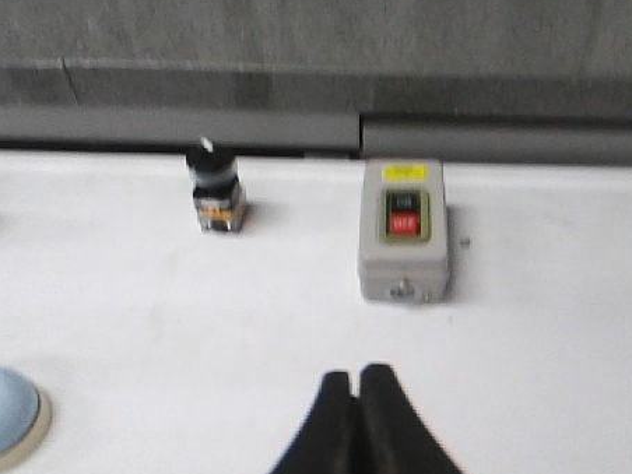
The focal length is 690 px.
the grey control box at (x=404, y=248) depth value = 437mm.
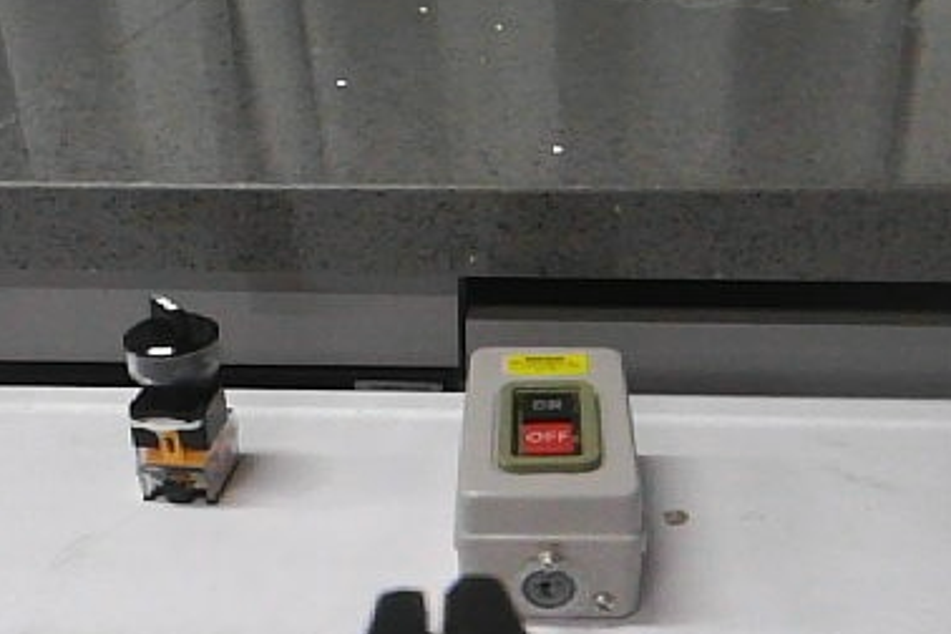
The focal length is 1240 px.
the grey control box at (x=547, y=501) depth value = 375mm.
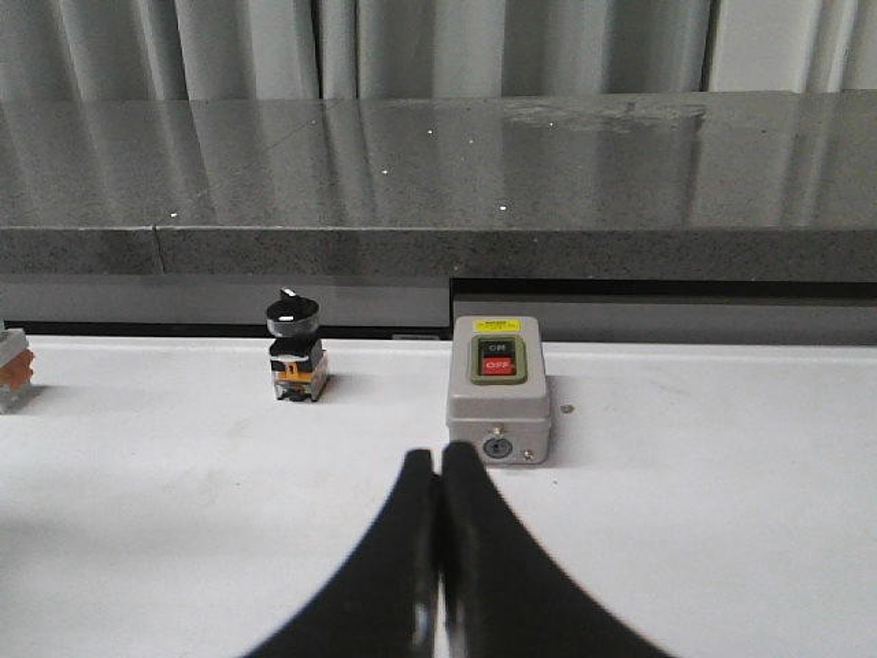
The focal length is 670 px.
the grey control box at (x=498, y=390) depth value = 380mm.
